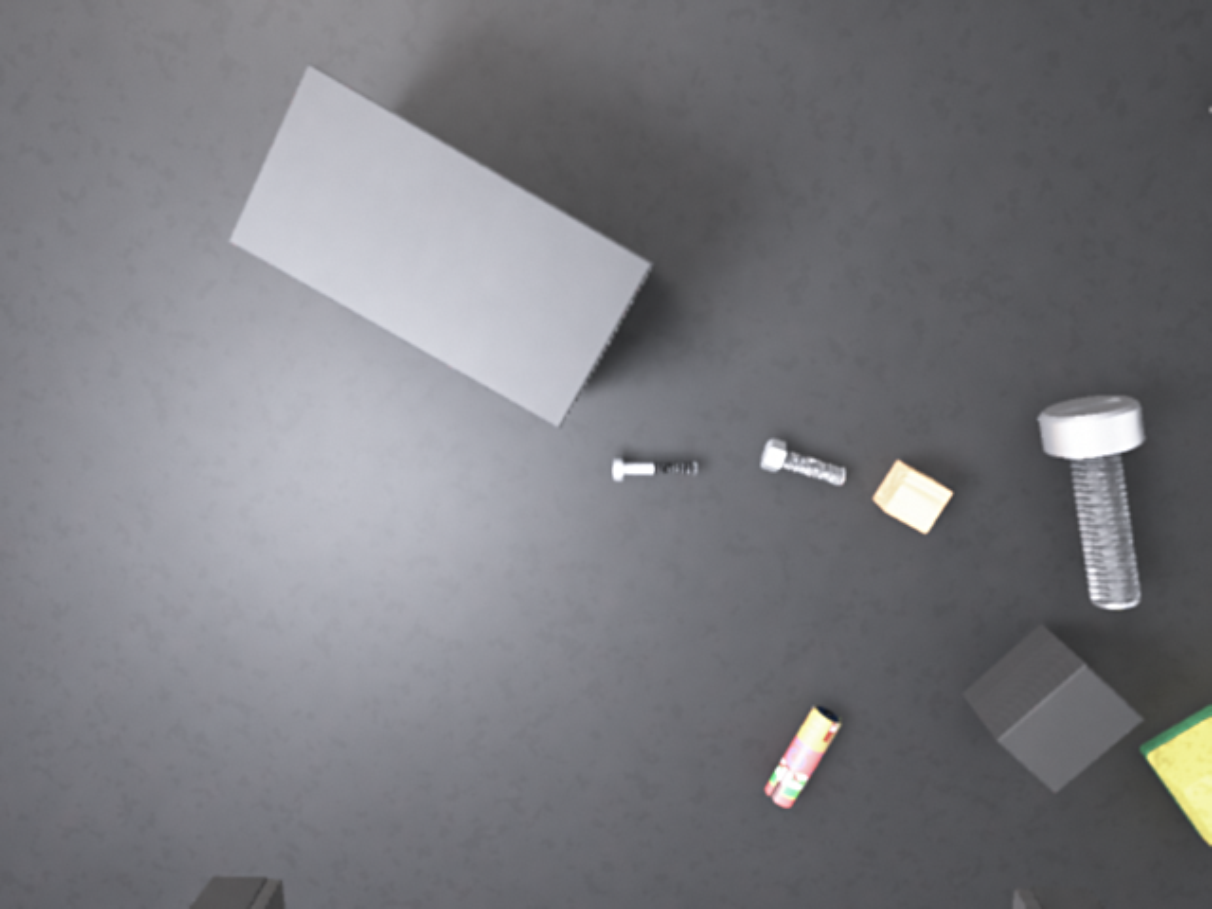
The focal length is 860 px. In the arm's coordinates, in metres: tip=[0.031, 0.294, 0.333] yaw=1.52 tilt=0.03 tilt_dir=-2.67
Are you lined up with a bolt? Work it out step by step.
Bolt: at (648, 468)
Spot straight below the gripper: (649, 475)
Gap right in the picture: about 0.000 m
Gap up in the picture: about 0.005 m
Picture right, in the arm's axes = (cos(yaw), sin(yaw)) = (cos(1.52), sin(1.52)) = (0.051, 0.999)
Picture up, in the arm's axes = (-sin(yaw), cos(yaw)) = (-0.999, 0.051)
Move = gap right * picture right + gap up * picture up = 0.000 * (0.051, 0.999) + 0.005 * (-0.999, 0.051) = (-0.005, 0.000) m
Goal = tip + move = (0.031, 0.294) + (-0.005, 0.000) = (0.026, 0.294) m
Length of the move = sqrt((-0.005)^2 + 0.000^2) = 0.005 m
Lined up (within 0.02 m)? 0.005 < 0.02, so yes
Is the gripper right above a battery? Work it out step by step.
Battery: at (803, 756)
Spot straight below the gripper: (649, 475)
Gap right in the picture: about 0.073 m
Gap up in the picture: about -0.135 m
Picture right, in the arm's axes = (cos(yaw), sin(yaw)) = (cos(1.52), sin(1.52)) = (0.051, 0.999)
Picture up, in the arm's axes = (-sin(yaw), cos(yaw)) = (-0.999, 0.051)
Move = gap right * picture right + gap up * picture up = 0.073 * (0.051, 0.999) + (-0.135) * (-0.999, 0.051) = (0.139, 0.066) m
Goal = tip + move = (0.031, 0.294) + (0.139, 0.066) = (0.170, 0.360) m
Length of the move = sqrt(0.139^2 + 0.066^2) = 0.154 m
Lined up (within 0.02 m)? 0.154 >= 0.02, so no
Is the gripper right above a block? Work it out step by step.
Block: at (1050, 709)
Spot straight below the gripper: (649, 475)
Gap right in the picture: about 0.171 m
Gap up in the picture: about -0.093 m
Picture right, in the arm's axes = (cos(yaw), sin(yaw)) = (cos(1.52), sin(1.52)) = (0.051, 0.999)
Picture up, in the arm's axes = (-sin(yaw), cos(yaw)) = (-0.999, 0.051)
Move = gap right * picture right + gap up * picture up = 0.171 * (0.051, 0.999) + (-0.093) * (-0.999, 0.051) = (0.102, 0.166) m
Goal = tip + move = (0.031, 0.294) + (0.102, 0.166) = (0.133, 0.460) m
Length of the move = sqrt(0.102^2 + 0.166^2) = 0.195 m
Lined up (within 0.02 m)? 0.195 >= 0.02, so no
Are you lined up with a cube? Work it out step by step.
Cube: at (911, 497)
Spot straight below the gripper: (649, 475)
Gap right in the picture: about 0.114 m
Gap up in the picture: about -0.005 m
Picture right, in the arm's axes = (cos(yaw), sin(yaw)) = (cos(1.52), sin(1.52)) = (0.051, 0.999)
Picture up, in the arm's axes = (-sin(yaw), cos(yaw)) = (-0.999, 0.051)
Move = gap right * picture right + gap up * picture up = 0.114 * (0.051, 0.999) + (-0.005) * (-0.999, 0.051) = (0.011, 0.114) m
Goal = tip + move = (0.031, 0.294) + (0.011, 0.114) = (0.042, 0.408) m
Length of the move = sqrt(0.011^2 + 0.114^2) = 0.115 m
Lined up (within 0.02 m)? 0.115 >= 0.02, so no
